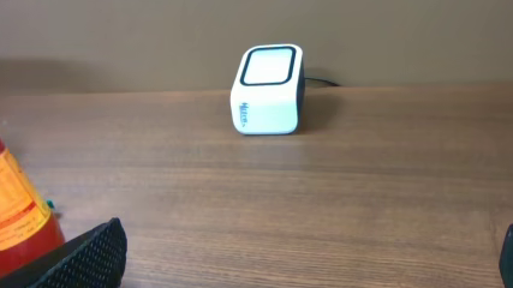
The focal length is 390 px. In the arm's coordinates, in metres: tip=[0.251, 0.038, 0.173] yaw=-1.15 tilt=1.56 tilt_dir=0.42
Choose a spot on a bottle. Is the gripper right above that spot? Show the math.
Bottle: at (6, 221)
Going straight down, the gripper lands: below the picture
Error right in the picture: about -0.254 m
Error up in the picture: about 0.159 m
Picture right, in the arm's axes = (cos(yaw), sin(yaw)) = (cos(-1.15), sin(-1.15)) = (0.408, -0.913)
Picture up, in the arm's axes = (-sin(yaw), cos(yaw)) = (0.913, 0.408)
Move = error right * picture right + error up * picture up = -0.254 * (0.408, -0.913) + 0.159 * (0.913, 0.408) = (0.042, 0.297) m
New position = tip + move = (0.251, 0.038) + (0.042, 0.297) = (0.293, 0.335) m
Distance to move = sqrt(0.042^2 + 0.297^2) = 0.300 m
Lined up (within 0.02 m)? 0.300 >= 0.02, so no
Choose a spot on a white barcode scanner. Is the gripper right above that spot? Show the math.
White barcode scanner: at (267, 89)
Going straight down, the gripper lands: below the picture
Error right in the picture: about -0.076 m
Error up in the picture: about 0.396 m
Picture right, in the arm's axes = (cos(yaw), sin(yaw)) = (cos(-1.15), sin(-1.15)) = (0.408, -0.913)
Picture up, in the arm's axes = (-sin(yaw), cos(yaw)) = (0.913, 0.408)
Move = error right * picture right + error up * picture up = -0.076 * (0.408, -0.913) + 0.396 * (0.913, 0.408) = (0.331, 0.231) m
New position = tip + move = (0.251, 0.038) + (0.331, 0.231) = (0.582, 0.269) m
Distance to move = sqrt(0.331^2 + 0.231^2) = 0.404 m
Lined up (within 0.02 m)? 0.404 >= 0.02, so no
